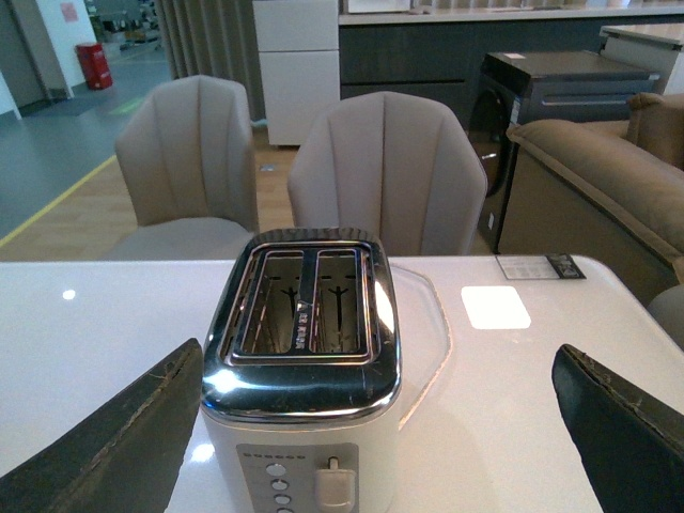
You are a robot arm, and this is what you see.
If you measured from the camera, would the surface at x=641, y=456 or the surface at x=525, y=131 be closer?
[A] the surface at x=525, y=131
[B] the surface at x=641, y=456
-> B
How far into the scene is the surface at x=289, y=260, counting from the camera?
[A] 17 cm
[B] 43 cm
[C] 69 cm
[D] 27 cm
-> B
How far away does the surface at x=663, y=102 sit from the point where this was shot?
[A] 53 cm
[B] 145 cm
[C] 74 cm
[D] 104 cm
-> B
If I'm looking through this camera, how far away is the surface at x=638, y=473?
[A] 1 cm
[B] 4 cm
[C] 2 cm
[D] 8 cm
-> D
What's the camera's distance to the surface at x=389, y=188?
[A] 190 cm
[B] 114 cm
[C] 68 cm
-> B
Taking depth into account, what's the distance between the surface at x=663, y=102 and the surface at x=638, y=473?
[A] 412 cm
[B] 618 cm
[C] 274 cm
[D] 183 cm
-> D
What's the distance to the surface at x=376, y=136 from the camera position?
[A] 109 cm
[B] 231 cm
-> A
